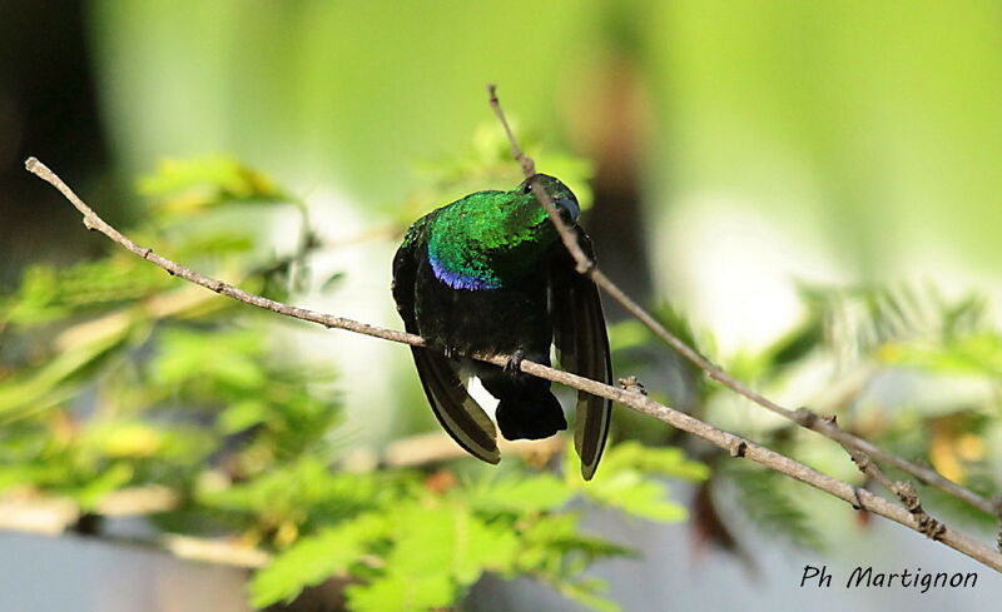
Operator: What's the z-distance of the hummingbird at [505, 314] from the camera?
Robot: Along the camera's viewing axis, the hummingbird at [505, 314] is 39.8 centimetres out.
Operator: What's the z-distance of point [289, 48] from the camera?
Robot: Along the camera's viewing axis, point [289, 48] is 58.7 centimetres out.
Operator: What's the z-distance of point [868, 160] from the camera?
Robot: Along the camera's viewing axis, point [868, 160] is 53.8 centimetres out.
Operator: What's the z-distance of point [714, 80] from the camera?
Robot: Along the camera's viewing axis, point [714, 80] is 54.7 centimetres out.
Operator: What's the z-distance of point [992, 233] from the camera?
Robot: Along the camera's viewing axis, point [992, 233] is 51.8 centimetres out.
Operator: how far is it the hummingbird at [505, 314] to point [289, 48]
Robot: Going straight from the hummingbird at [505, 314] to point [289, 48] covers 22.0 centimetres.
